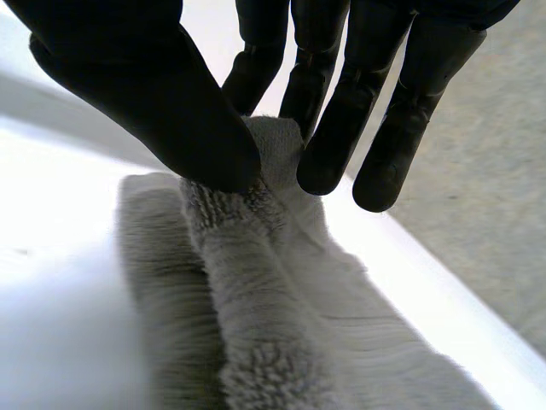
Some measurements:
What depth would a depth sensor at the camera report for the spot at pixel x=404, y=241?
56.4 cm
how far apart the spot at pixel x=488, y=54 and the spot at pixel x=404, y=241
37.4 cm
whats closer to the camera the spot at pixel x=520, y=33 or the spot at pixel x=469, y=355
the spot at pixel x=469, y=355
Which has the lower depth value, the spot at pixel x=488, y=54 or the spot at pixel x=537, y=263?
the spot at pixel x=537, y=263
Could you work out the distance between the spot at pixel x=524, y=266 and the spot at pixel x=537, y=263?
1.6 cm
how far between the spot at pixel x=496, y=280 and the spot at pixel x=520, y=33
41.9 cm
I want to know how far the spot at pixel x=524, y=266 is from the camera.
50.2 cm
